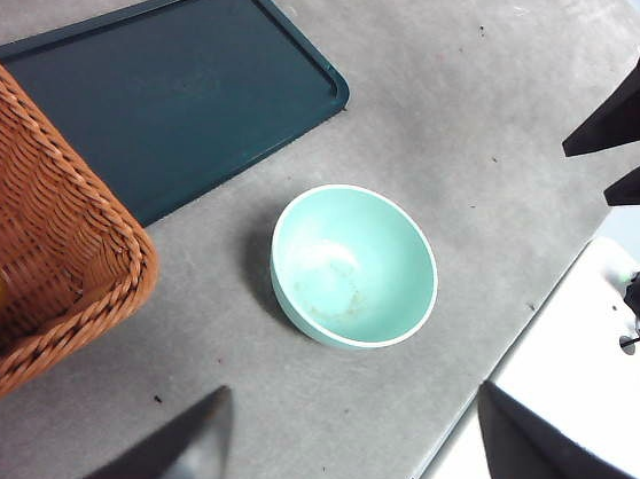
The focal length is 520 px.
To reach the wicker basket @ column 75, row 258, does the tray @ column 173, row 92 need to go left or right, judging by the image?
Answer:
left
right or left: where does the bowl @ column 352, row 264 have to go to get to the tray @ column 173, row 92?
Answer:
left
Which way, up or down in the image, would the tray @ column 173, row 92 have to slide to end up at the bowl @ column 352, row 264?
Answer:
down
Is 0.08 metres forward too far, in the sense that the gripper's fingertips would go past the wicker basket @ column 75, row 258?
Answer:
no
